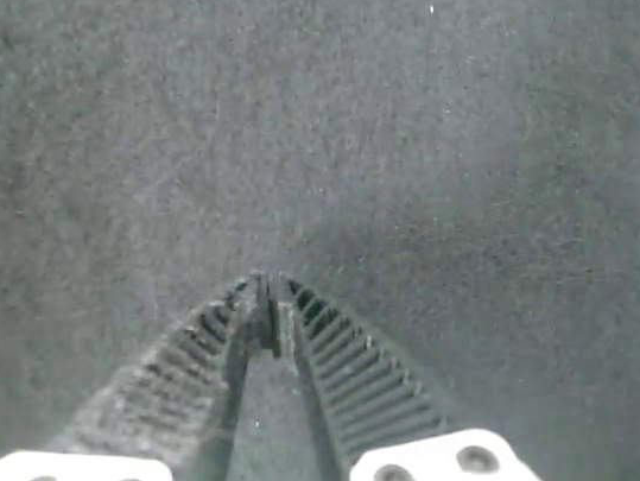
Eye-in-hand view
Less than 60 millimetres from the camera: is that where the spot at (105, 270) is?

no

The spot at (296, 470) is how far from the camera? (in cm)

around 14.7 centimetres

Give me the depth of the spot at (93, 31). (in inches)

around 5.5 inches

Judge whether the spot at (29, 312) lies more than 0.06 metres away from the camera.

yes

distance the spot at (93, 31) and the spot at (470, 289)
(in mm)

around 123 millimetres

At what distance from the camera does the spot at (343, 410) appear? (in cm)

around 8.9 centimetres

